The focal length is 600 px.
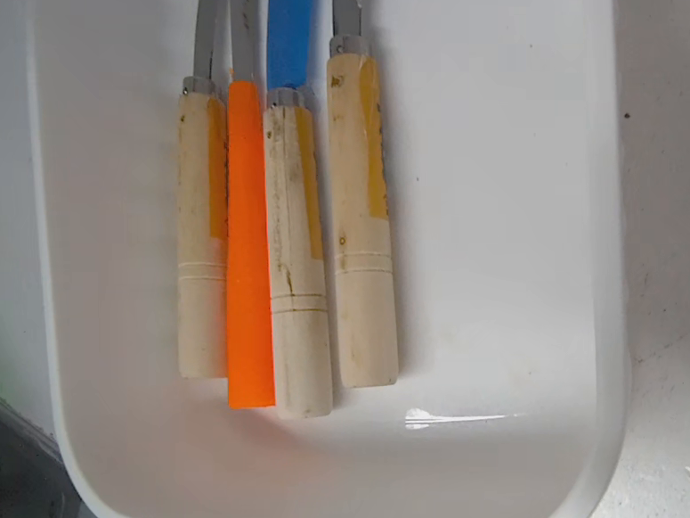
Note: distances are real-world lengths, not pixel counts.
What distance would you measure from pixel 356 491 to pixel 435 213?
0.106 m

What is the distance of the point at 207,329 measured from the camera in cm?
29.1

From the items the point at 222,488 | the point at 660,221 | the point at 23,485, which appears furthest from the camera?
the point at 23,485

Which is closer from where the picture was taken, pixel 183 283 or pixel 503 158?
pixel 503 158

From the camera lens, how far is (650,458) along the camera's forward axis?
0.187m

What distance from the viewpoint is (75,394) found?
0.900ft

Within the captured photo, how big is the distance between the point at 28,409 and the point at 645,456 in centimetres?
36.7

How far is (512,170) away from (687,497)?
0.414ft

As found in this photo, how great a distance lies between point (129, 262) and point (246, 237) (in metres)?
0.055

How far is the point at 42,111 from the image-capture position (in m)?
0.293

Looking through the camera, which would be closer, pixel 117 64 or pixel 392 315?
pixel 392 315

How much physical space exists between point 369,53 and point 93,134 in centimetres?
13.0

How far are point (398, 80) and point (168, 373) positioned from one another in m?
0.163

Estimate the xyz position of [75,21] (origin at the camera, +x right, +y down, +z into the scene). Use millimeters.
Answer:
(-114, -94, 310)

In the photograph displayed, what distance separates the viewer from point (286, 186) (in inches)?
10.51

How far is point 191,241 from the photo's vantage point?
11.68 inches

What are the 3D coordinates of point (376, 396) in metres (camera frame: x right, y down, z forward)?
(0.015, 0.055, 0.253)

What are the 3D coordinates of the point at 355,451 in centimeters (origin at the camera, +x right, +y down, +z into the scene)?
(0.6, 7.6, 24.8)

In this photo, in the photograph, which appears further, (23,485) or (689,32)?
(23,485)

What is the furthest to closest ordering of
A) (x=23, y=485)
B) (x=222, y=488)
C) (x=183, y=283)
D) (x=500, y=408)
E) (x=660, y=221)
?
(x=23, y=485) > (x=183, y=283) > (x=222, y=488) > (x=500, y=408) > (x=660, y=221)

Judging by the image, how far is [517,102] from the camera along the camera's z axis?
0.738ft

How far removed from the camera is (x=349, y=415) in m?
0.258

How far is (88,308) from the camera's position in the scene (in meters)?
0.288
